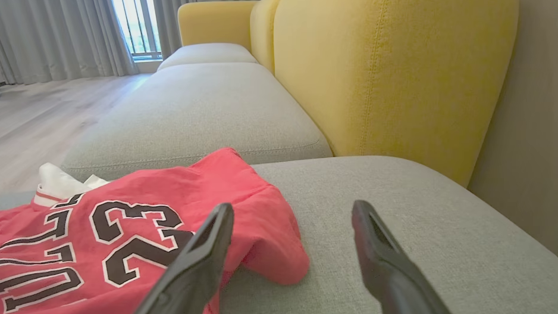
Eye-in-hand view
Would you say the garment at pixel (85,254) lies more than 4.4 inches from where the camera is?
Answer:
yes
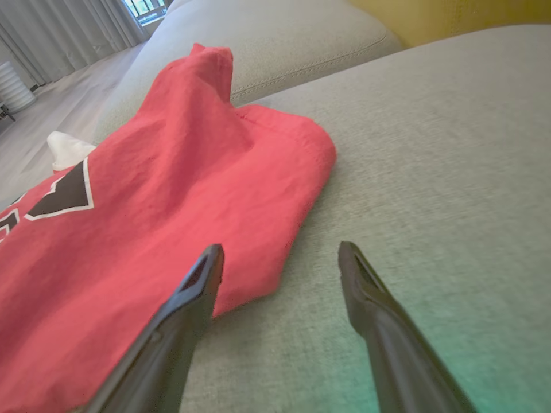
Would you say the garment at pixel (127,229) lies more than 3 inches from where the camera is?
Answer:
yes
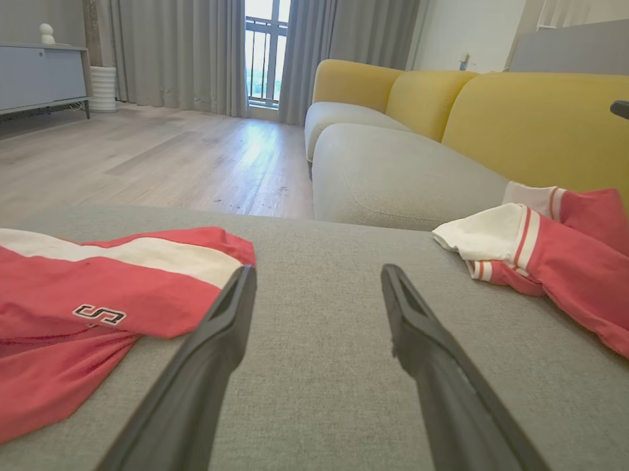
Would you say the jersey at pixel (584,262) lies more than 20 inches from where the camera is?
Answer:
no
